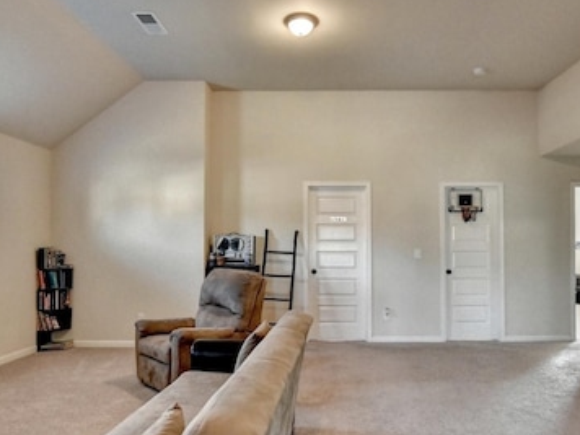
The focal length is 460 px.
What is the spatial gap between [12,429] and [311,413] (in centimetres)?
197

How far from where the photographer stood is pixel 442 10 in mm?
3798

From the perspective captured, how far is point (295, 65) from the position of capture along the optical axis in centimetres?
511

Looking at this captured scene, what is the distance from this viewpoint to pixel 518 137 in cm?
565

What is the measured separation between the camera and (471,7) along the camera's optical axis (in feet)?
12.2

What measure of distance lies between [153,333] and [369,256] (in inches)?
111

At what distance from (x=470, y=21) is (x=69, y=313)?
213 inches

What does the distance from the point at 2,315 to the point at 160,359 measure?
2.37 m

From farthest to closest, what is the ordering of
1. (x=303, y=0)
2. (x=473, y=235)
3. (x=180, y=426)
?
(x=473, y=235)
(x=303, y=0)
(x=180, y=426)

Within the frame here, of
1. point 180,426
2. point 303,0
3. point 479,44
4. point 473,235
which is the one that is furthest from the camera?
point 473,235

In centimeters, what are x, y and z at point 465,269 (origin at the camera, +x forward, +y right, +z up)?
(568, 227, -67)

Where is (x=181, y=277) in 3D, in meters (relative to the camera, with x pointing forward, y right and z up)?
(5.59, -1.26, -0.72)

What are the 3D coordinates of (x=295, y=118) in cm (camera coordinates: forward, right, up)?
(595, 10, 128)

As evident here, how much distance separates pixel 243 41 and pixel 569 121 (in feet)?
12.0

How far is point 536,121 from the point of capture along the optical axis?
5.63 meters

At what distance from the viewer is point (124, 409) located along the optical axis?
348cm

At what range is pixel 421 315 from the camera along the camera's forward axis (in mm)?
5660

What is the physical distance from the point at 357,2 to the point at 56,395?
4014 millimetres

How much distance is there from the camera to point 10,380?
436 cm

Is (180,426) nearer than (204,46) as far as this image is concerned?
Yes

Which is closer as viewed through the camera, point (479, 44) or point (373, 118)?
point (479, 44)

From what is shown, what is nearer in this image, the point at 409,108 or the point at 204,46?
the point at 204,46

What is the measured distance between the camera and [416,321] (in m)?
5.66
